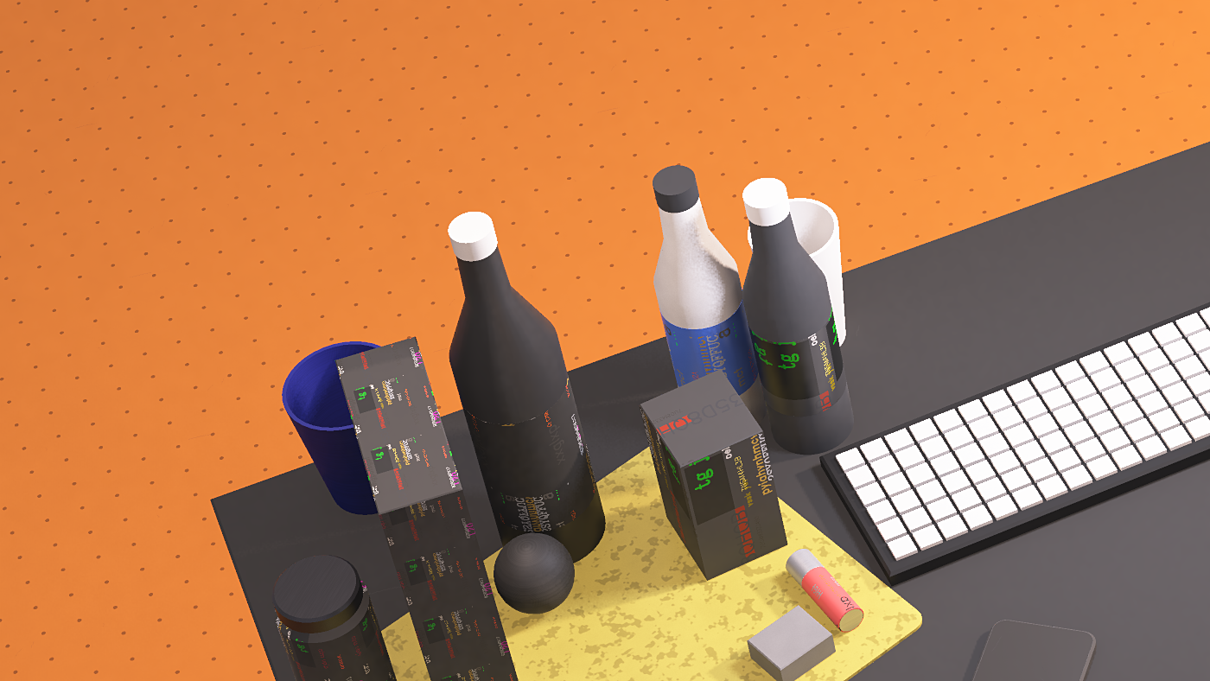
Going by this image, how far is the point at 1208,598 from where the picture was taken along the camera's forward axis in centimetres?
298.8

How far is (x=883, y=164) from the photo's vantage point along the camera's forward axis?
13.944 feet

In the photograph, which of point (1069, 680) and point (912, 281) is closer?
point (1069, 680)

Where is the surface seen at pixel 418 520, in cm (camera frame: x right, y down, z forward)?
(-12.2, 11.8, 289.3)

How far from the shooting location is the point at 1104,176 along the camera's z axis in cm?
418.4

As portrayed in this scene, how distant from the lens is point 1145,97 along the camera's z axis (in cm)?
425.2

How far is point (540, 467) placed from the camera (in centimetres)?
304.0

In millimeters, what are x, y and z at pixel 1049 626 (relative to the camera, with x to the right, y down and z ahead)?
(301, 194, 2984)

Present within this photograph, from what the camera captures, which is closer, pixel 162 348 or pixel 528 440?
pixel 528 440

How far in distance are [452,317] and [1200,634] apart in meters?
1.372

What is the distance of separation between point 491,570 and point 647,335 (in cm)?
104.2

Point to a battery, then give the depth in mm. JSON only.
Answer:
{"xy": [824, 590], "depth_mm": 3023}

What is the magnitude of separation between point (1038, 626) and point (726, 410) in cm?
25.9

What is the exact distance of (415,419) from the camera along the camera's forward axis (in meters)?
2.936

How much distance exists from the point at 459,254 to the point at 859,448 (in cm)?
36.5

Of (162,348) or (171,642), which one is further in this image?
(162,348)

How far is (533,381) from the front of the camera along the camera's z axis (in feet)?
9.798

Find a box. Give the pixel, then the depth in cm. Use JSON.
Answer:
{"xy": [424, 514], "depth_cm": 289.1}

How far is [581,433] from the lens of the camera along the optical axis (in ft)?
10.052
